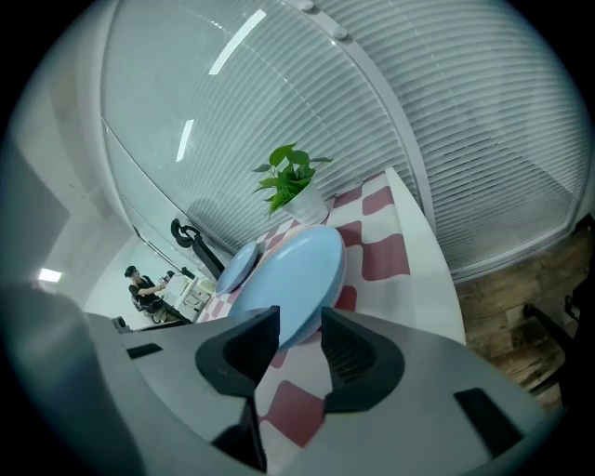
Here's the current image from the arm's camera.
[request] What distance separates point (325,262) from the camera?
A: 9 cm
B: 4 cm
C: 19 cm
[reply] C: 19 cm
[request] Measure the straight-line distance from point (326,125) to point (355,154).
A: 11 cm
B: 5 cm
[reply] A: 11 cm
[request] What depth does the camera see point (326,125) at?
A: 50 cm
B: 128 cm
C: 31 cm
D: 80 cm
[reply] C: 31 cm
[request] How far off is point (267,146) from whoever took this picture?
A: 39 cm
B: 75 cm
[reply] A: 39 cm
[request] How far from the camera would you say point (244,122) is?
A: 34 cm
B: 67 cm
[reply] A: 34 cm
